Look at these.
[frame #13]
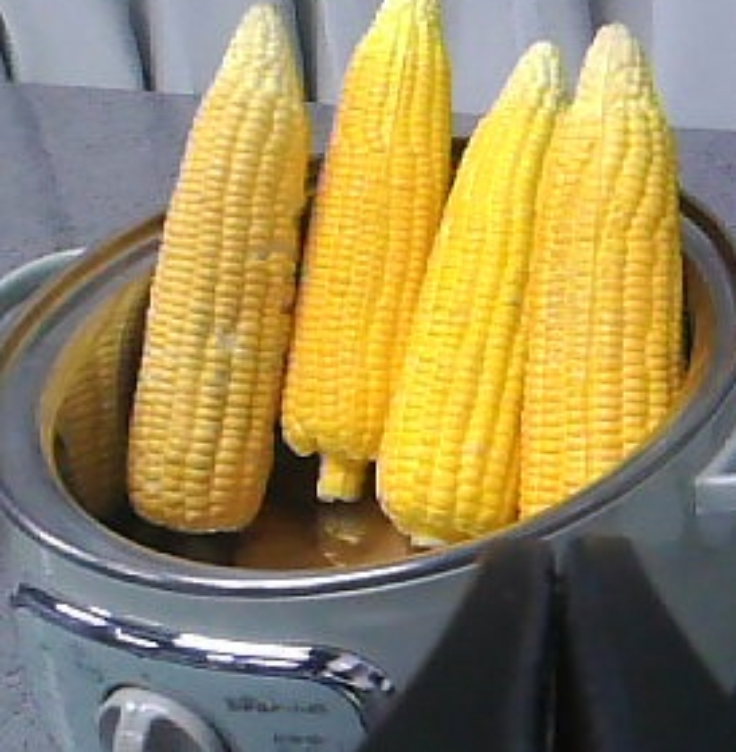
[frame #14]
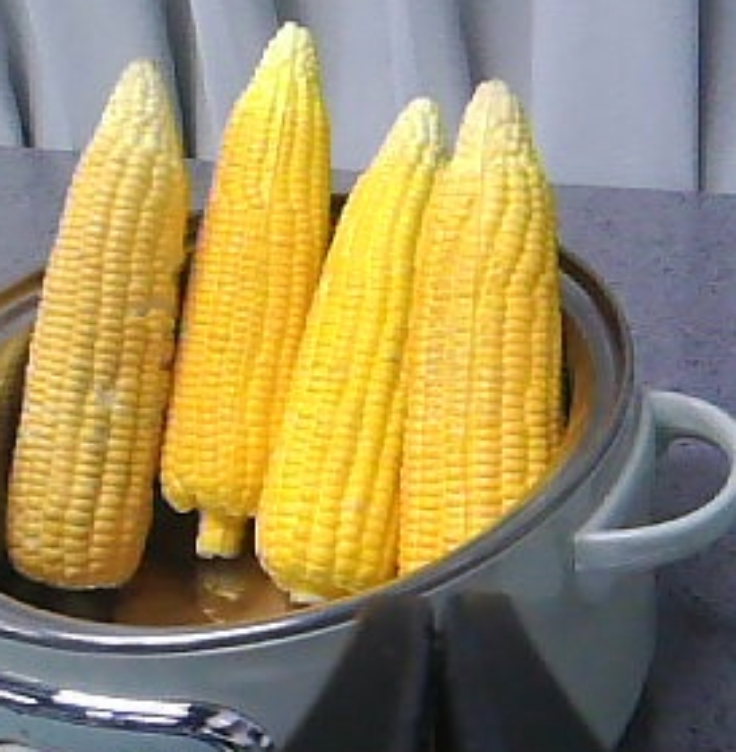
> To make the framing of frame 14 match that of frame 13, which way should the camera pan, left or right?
left
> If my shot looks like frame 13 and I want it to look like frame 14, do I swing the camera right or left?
right
